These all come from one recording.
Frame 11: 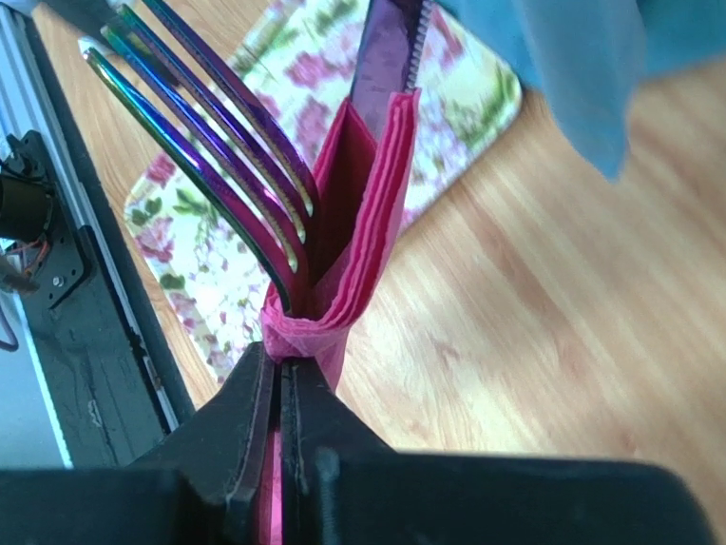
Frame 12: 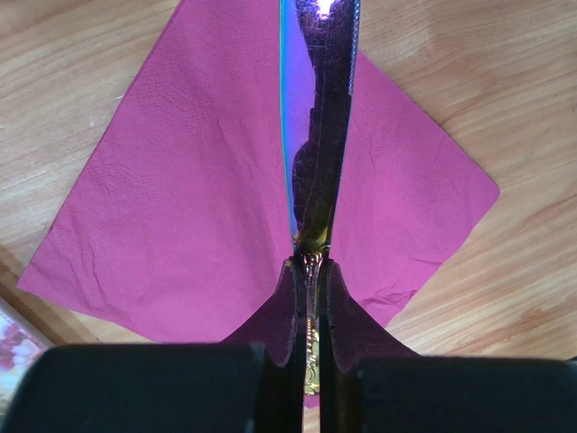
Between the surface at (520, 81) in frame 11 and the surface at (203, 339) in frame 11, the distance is 29.3 cm.
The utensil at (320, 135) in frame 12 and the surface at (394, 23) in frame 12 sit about 10.5 cm from each other.
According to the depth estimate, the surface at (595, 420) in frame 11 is 35.4 cm from the camera.
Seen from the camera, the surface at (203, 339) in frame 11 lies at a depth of 48.1 cm.
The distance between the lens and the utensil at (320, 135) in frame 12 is 11.6 cm.
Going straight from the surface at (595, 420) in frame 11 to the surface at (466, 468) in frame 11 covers 34.8 cm.
